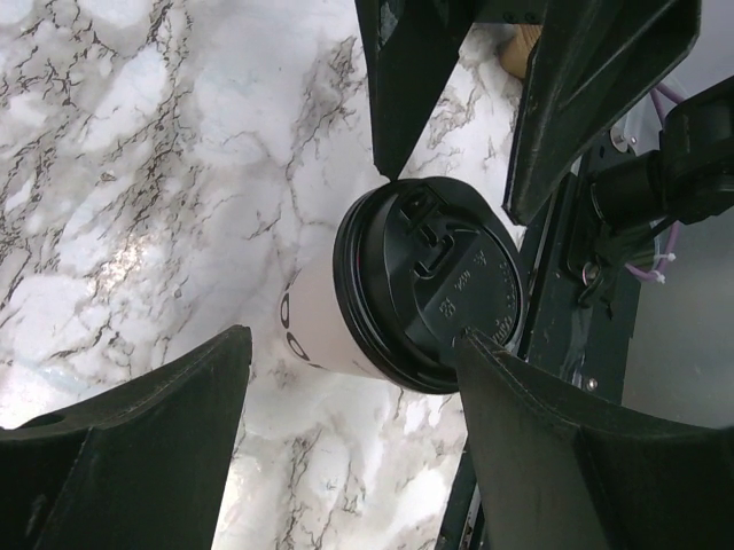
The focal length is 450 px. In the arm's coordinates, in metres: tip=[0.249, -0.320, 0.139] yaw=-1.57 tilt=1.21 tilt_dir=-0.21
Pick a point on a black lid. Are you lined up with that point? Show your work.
Black lid: pixel (427, 257)
Spot straight below the gripper: (252, 367)
Gap right in the image: about 0.028 m
Gap up in the image: about 0.031 m
Image right, in the arm's axes = (cos(yaw), sin(yaw)) = (cos(-1.57), sin(-1.57)) = (0.001, -1.000)
Image up, in the arm's axes = (-sin(yaw), cos(yaw)) = (1.000, 0.001)
Move = gap right * image right + gap up * image up = 0.028 * (0.001, -1.000) + 0.031 * (1.000, 0.001) = (0.031, -0.028) m
Target = tip + move = (0.249, -0.320) + (0.031, -0.028) = (0.280, -0.348) m
Length of the move = sqrt(0.031^2 + (-0.028)^2) = 0.042 m
Lined up (within 0.02 m)? 0.042 >= 0.02, so no
